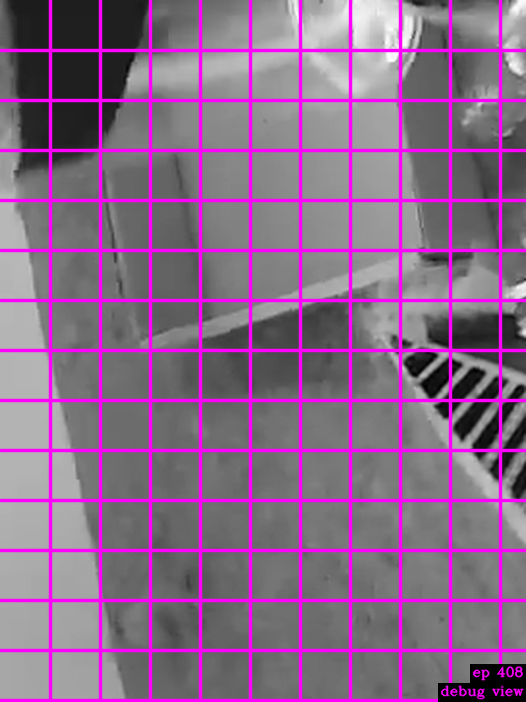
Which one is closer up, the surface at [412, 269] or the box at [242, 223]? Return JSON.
{"estimate": "surface at [412, 269]"}
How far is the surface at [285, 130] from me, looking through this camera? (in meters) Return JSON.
{"estimate_m": 0.336}
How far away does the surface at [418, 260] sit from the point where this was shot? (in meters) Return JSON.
{"estimate_m": 0.254}
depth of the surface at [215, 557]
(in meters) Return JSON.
{"estimate_m": 0.404}
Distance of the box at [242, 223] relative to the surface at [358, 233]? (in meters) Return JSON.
{"estimate_m": 0.061}
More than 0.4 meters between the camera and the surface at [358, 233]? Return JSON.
{"estimate": false}
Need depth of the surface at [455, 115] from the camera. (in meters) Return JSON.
{"estimate_m": 0.277}
